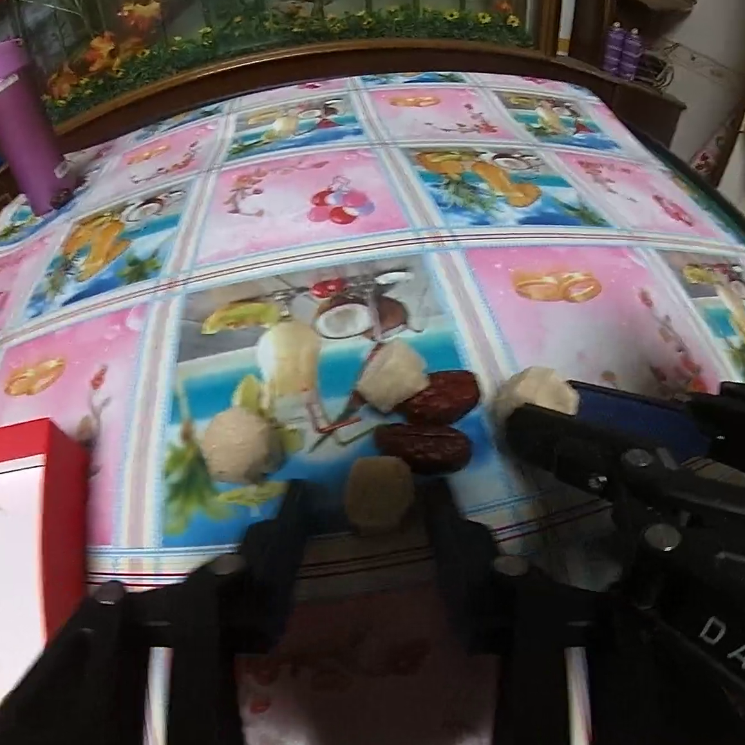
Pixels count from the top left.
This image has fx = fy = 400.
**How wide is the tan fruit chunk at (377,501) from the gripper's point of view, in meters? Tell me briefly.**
I'd put it at 0.02 m.

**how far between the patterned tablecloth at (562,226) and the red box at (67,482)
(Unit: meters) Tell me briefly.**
Roughly 0.29 m.

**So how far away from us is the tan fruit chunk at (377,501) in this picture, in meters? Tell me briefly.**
I'd estimate 0.11 m.

